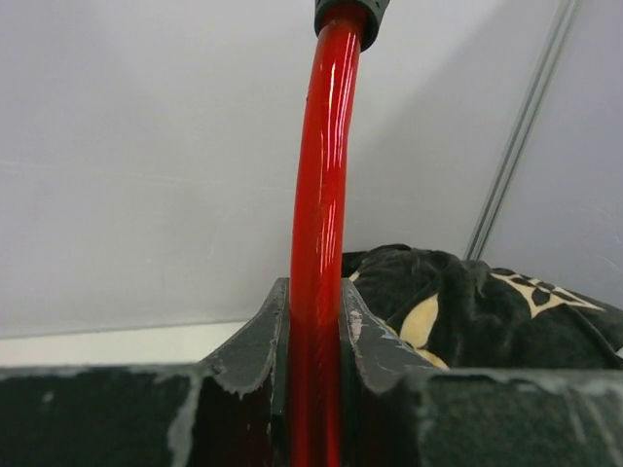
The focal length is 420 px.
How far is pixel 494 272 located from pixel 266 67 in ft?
1.534

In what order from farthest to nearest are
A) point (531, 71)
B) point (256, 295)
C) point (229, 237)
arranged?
point (531, 71)
point (256, 295)
point (229, 237)

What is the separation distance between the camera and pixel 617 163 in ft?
2.496

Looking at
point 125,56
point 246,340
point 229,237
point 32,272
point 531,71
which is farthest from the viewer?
point 531,71

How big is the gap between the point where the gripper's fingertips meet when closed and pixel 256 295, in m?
0.633

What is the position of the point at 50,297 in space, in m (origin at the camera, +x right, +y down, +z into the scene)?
(-0.374, 0.091, 0.608)

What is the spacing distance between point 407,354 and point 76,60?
57.8cm

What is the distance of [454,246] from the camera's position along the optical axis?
38.92 inches

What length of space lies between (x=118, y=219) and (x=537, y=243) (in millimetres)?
812

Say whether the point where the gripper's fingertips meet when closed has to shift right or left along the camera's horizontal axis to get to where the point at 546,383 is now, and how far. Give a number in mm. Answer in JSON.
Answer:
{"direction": "right", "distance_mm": 17}

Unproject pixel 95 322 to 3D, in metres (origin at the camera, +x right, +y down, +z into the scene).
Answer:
(-0.332, 0.137, 0.653)

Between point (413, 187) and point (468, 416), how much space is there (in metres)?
0.851

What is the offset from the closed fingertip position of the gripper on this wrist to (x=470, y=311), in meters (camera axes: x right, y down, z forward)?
(0.207, 0.084, 0.396)

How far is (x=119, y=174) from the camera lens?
0.588 meters

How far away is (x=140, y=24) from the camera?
530 millimetres

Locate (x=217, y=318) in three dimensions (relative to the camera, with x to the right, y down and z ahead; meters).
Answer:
(-0.168, 0.153, 0.757)

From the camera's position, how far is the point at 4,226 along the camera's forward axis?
1.797 ft

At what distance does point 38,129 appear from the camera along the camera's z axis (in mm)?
524

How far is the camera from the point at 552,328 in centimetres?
53.5

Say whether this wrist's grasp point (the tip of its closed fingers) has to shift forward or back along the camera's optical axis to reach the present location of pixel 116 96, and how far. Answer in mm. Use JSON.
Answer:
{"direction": "forward", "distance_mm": 400}

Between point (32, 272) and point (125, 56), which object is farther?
point (32, 272)

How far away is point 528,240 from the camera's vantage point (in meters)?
0.906

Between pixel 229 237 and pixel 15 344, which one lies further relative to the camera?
pixel 229 237

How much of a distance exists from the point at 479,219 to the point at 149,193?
73.8cm

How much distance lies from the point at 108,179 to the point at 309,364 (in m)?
0.568

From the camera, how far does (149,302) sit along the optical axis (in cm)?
68.3

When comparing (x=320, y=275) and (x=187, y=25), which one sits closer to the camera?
(x=320, y=275)
